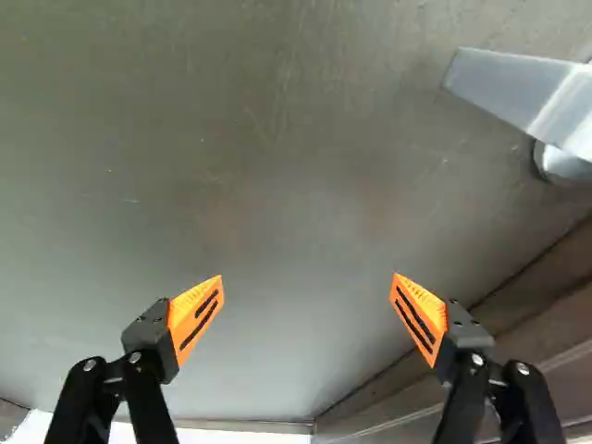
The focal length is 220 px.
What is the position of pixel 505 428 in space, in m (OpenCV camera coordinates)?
(0.090, 0.089, 0.094)

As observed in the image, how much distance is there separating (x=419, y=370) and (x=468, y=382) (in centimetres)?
28.0

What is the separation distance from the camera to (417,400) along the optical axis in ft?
1.011

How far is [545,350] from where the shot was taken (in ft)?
0.589

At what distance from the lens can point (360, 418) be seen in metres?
0.447

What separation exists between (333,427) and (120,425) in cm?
64.1

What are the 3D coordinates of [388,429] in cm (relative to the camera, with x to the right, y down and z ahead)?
(14.2, 33.5, 36.3)

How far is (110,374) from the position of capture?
100 mm

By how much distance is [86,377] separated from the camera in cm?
9.2

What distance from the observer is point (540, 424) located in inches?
3.03

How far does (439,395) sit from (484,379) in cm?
24.4

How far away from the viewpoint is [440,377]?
0.389 feet

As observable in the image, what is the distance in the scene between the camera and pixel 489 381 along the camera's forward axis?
0.323 feet
